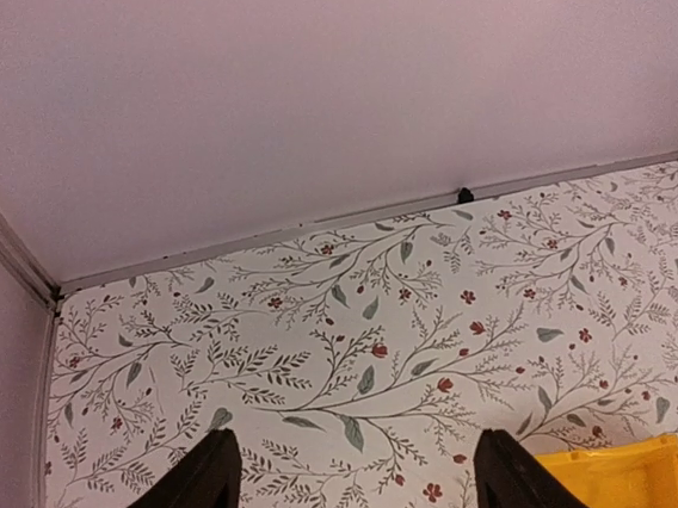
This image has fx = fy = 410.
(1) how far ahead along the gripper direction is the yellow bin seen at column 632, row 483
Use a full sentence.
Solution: The gripper's remaining advance to be level with the yellow bin seen at column 632, row 483 is 0.10 meters.
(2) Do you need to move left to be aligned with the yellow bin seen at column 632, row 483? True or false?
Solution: False
